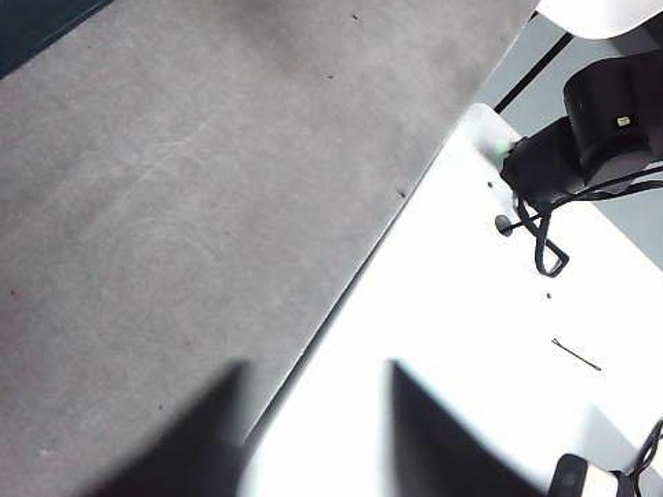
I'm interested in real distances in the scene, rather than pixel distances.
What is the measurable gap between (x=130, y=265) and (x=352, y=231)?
162mm

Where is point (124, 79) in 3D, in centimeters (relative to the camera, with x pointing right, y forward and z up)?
(-13.3, 39.7, 10.9)

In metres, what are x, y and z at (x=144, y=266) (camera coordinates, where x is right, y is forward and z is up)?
(-0.109, 0.362, -0.010)

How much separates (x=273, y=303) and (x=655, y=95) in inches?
11.06

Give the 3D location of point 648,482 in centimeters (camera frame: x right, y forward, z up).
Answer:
(25.9, 52.7, -19.1)

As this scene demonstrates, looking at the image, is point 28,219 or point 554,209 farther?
point 554,209

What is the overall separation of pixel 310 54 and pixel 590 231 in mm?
314

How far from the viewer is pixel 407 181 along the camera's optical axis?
0.499 metres

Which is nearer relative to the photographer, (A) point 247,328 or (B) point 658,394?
(A) point 247,328

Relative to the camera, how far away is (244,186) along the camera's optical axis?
0.417m

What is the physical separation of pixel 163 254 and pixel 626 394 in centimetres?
41.2

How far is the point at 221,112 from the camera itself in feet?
1.403

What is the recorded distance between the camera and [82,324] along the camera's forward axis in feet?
1.099

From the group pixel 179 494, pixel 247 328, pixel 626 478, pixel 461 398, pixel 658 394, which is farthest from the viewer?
pixel 658 394

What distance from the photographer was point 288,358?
0.393 meters

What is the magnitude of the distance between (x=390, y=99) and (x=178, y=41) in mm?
182

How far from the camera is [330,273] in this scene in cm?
42.9

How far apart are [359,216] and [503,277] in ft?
0.464

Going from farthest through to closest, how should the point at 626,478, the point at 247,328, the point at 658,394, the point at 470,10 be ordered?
the point at 470,10 > the point at 658,394 > the point at 626,478 > the point at 247,328

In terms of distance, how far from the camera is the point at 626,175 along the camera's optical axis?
460mm

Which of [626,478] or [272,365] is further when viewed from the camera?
[626,478]

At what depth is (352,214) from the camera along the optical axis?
1.503 feet

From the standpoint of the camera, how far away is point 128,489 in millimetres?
78
